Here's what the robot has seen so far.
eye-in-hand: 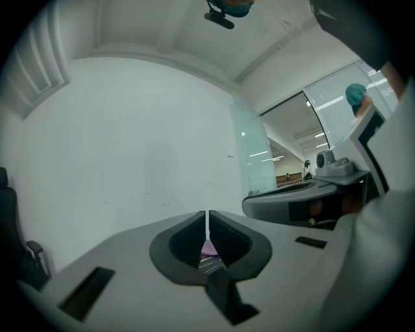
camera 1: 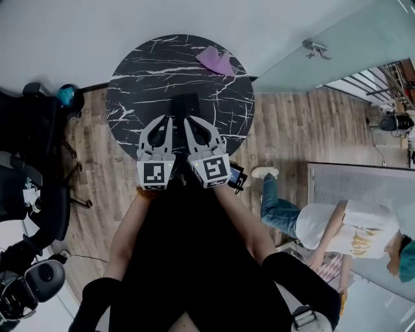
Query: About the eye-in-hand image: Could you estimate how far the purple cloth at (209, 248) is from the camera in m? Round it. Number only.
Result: 0.48
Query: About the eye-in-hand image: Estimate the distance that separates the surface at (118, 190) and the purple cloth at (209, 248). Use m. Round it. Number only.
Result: 0.66
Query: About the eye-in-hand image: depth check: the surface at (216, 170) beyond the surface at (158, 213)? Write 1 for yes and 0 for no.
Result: 1
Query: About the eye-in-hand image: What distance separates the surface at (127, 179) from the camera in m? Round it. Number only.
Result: 0.52
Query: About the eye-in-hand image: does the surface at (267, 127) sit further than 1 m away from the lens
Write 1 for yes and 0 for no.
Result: 1
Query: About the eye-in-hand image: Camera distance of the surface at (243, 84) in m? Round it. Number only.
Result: 1.88
